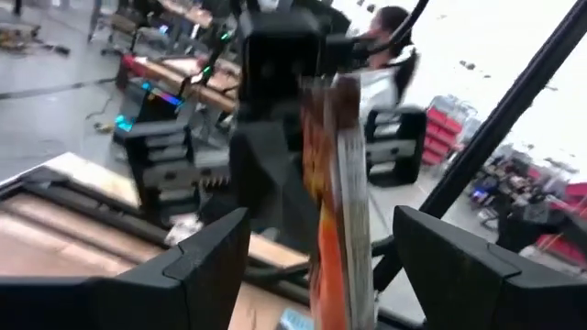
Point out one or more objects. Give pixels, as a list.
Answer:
- packet (338, 184)

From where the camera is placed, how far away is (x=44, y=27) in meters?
3.97

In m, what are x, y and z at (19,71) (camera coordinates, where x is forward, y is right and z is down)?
(2.682, -2.515, -0.880)

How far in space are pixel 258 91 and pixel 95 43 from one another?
17.856 ft

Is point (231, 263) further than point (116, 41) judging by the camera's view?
No

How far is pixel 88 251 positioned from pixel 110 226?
0.254 ft

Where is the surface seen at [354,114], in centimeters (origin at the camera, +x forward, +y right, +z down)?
(9.0, 1.8, -1.6)

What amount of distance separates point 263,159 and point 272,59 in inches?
2.55

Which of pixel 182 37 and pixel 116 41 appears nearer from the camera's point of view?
pixel 182 37

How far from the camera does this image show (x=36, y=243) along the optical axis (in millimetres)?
489

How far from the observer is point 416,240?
90 mm

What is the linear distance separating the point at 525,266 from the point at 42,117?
117.56 inches

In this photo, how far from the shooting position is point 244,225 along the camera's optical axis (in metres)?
0.09

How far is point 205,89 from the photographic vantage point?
7.316 ft

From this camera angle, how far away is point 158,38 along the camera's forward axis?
3730 mm

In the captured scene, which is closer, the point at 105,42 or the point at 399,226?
the point at 399,226

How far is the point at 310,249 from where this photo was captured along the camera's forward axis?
0.13 metres

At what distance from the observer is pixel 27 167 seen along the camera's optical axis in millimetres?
1742
